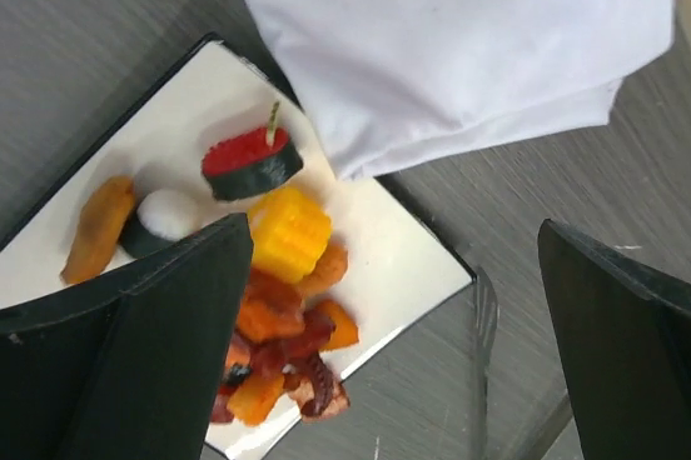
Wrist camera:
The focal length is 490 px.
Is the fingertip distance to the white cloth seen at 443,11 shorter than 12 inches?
Yep.
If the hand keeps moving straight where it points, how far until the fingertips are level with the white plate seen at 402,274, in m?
0.065 meters.
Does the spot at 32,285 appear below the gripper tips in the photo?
Yep.
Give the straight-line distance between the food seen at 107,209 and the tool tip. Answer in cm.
16.2 centimeters.
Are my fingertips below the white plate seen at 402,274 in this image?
Nope.
